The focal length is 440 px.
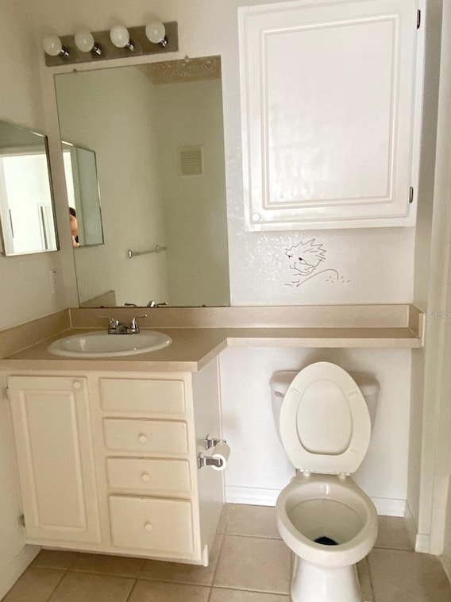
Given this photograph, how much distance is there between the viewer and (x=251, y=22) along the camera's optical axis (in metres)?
1.48

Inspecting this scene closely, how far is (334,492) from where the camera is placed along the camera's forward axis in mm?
1632

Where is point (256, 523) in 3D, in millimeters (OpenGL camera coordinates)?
(141, -1004, -1949)

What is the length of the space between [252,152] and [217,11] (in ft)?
2.20

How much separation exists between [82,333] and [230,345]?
2.24 feet

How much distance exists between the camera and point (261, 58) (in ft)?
4.90

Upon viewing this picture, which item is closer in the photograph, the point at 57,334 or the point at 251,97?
the point at 251,97

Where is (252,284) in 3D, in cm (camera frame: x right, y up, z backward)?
(12, 7, -192)

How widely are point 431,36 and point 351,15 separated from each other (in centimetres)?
35

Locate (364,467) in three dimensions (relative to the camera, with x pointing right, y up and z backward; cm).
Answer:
(63, -75, -197)

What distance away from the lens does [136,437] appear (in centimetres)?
152

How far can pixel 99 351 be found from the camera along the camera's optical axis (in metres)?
1.84

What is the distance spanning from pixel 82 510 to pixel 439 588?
134 centimetres

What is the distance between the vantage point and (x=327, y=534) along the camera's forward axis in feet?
5.40

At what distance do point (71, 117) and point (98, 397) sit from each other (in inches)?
49.0

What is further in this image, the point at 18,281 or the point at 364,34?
the point at 18,281

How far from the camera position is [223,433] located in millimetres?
2049

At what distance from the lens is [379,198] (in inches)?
59.1

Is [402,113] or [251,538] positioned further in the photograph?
[251,538]

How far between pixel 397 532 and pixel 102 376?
1.43 metres

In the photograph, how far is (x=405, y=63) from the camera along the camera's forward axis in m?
1.42
